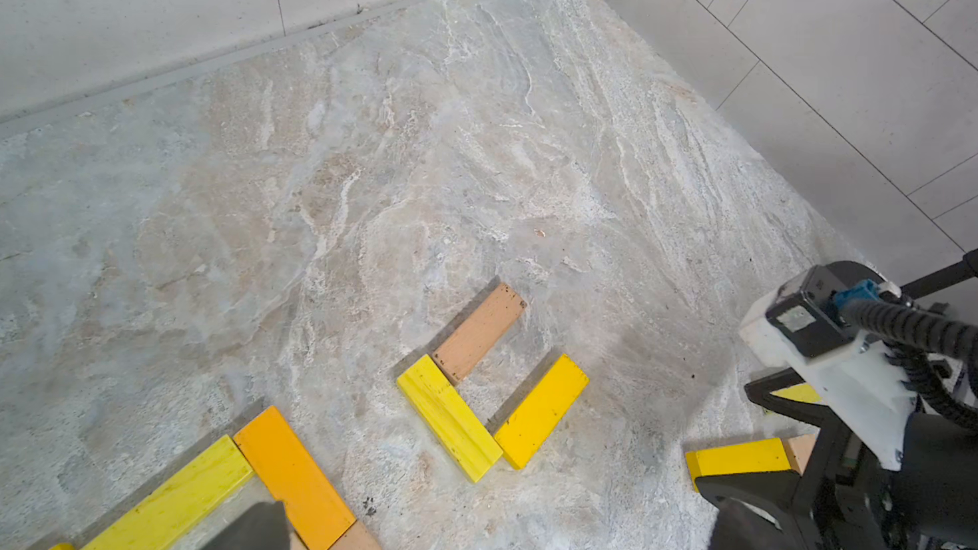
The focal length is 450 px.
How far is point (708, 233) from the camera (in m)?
0.487
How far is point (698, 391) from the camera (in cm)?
39.9
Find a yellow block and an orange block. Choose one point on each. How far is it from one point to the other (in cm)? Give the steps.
Yellow block: at (563, 382), depth: about 35.5 cm
Orange block: at (274, 451), depth: about 28.3 cm
Difference across the image: about 19.4 cm
Depth difference = 35.5 - 28.3 = 7.2 cm
Distance = sqrt(difference across the image^2 + depth difference^2) = sqrt(19.4^2 + 7.2^2) = 20.7 cm
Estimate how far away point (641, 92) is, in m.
0.561
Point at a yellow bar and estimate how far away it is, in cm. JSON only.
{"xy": [439, 404], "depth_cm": 32.4}
